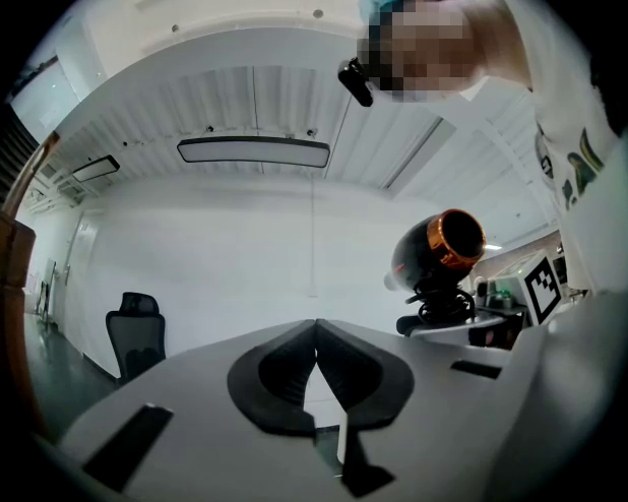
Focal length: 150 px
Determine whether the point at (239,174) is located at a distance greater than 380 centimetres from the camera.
no
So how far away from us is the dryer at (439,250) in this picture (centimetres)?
11.2 centimetres
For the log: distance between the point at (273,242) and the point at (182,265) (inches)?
35.2 inches
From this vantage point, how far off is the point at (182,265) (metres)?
1.160 metres
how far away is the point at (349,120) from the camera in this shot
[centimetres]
105.7 centimetres
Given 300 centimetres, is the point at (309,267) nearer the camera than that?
yes
